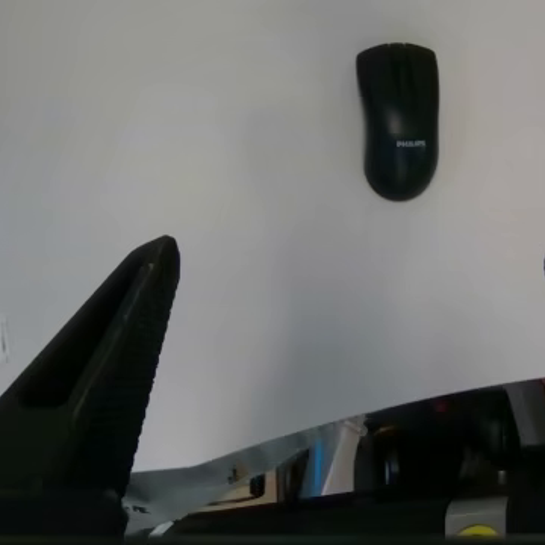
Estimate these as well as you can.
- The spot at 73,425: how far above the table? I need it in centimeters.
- 29.3 cm
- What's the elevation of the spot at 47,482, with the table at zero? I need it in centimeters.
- 30.0 cm
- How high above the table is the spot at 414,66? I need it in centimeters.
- 2.9 cm
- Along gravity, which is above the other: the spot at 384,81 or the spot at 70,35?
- the spot at 384,81
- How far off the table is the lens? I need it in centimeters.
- 36.6 cm
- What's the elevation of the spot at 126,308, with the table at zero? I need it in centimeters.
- 27.1 cm
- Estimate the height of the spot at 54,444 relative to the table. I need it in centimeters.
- 29.6 cm
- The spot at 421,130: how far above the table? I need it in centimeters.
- 3.5 cm
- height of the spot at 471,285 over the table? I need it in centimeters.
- 0.0 cm
